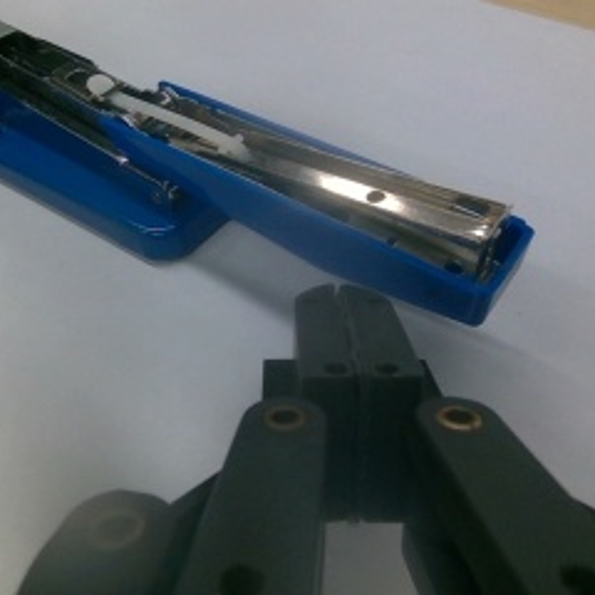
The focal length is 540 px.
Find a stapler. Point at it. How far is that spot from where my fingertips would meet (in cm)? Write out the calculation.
Where the fingertips would meet: at (331, 328), depth ≈ 11.2 cm
Stapler: at (261, 187), depth ≈ 12.6 cm
Forward = object depth − fingertip depth = 12.6 − 11.2 = 1.4 cm
Right of the fingertips ≈ -1.5 cm
Down from the fingertips ≈ -3.2 cm
Straight-line distance = √(forward² + right² + down²) = √(1.4² + (-1.5)² + (-3.2)²) = 3.8 cm
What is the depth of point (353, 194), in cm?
11.8
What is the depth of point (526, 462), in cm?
6.0
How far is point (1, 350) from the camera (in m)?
0.14
